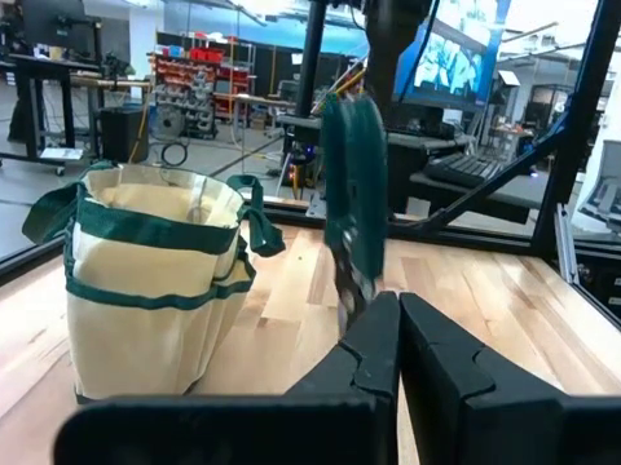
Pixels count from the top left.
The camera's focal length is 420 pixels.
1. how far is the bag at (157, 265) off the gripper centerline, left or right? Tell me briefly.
15.4 centimeters to the left, approximately.
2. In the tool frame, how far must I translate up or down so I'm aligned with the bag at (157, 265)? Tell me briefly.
It's 6.4 centimeters down in the gripper's frame.
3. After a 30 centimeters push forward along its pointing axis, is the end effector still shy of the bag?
no
